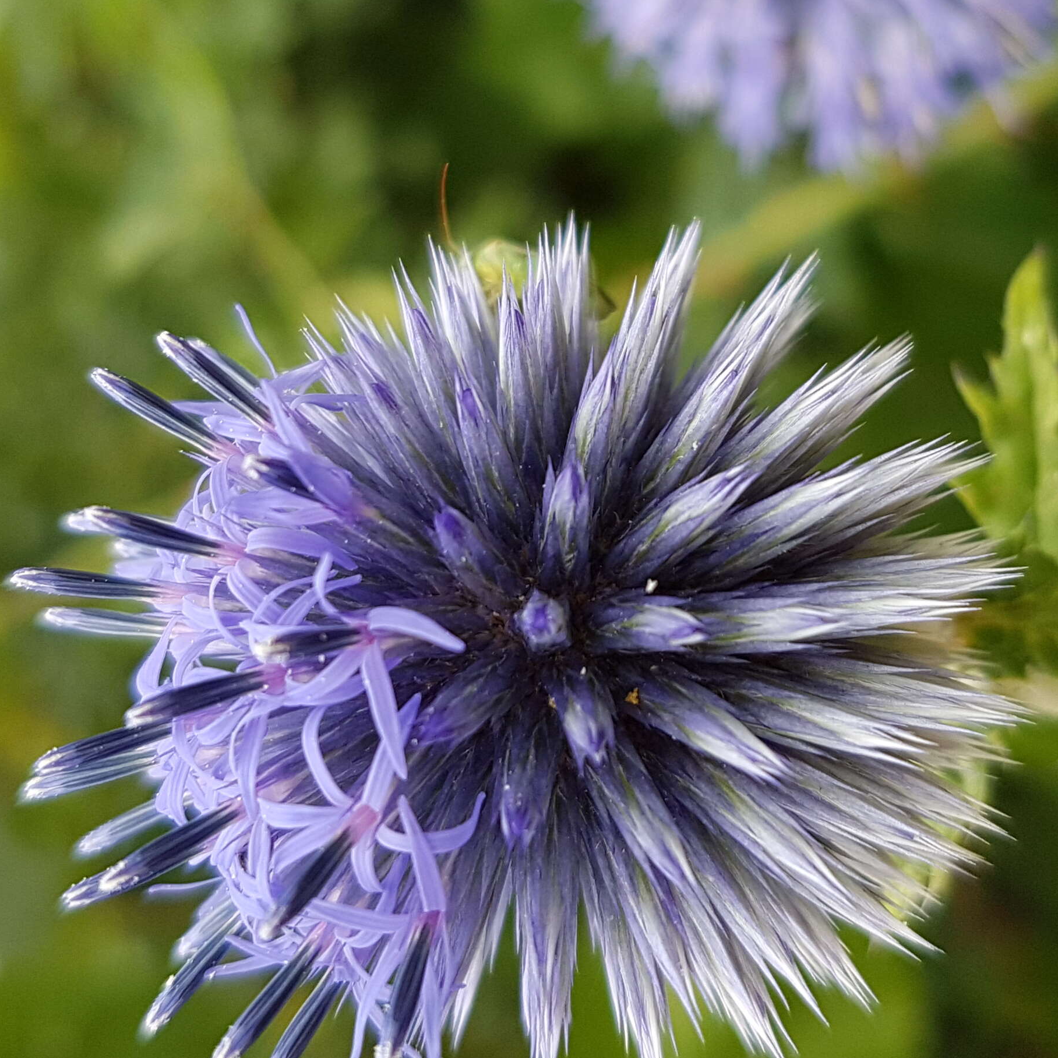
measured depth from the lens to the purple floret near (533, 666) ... 0.08 metres
